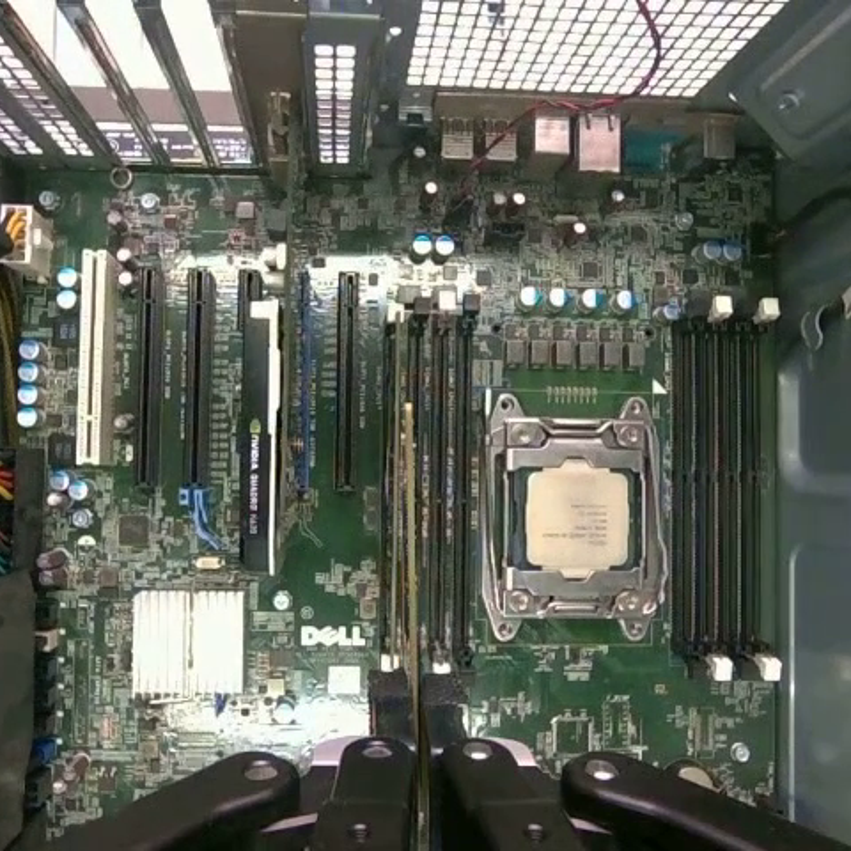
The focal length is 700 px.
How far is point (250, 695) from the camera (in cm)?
28.8
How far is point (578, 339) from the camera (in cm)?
29.7
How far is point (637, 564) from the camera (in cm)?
29.2
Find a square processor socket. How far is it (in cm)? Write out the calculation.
Location: (578, 513)
Edge pixels: (577, 458), (577, 578)
Span in the image = 578 - 458 = 120 px
True span: about 5.0 cm
Distance = focal length * true span / span in the image = 700 * 5.0 / 120 = 29.2 cm
